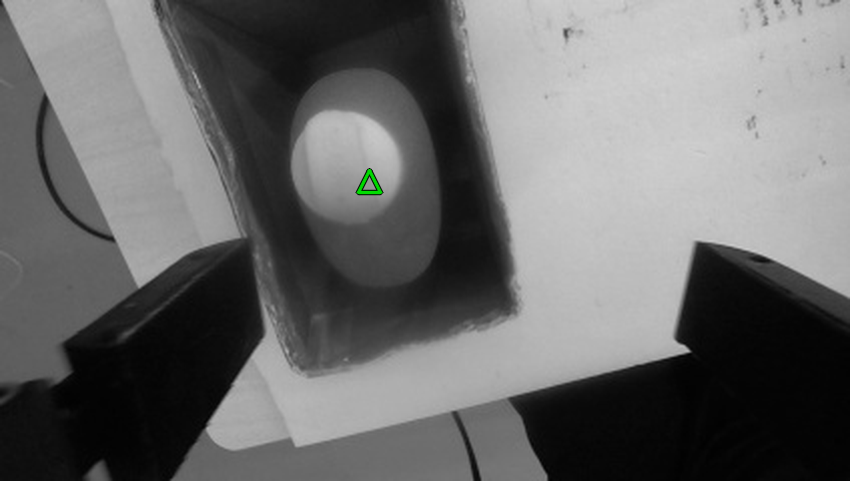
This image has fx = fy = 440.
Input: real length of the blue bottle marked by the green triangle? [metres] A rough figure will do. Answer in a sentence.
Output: It's 0.08 metres long.
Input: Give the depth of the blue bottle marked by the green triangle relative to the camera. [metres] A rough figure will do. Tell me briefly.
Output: 0.12 metres, roughly.
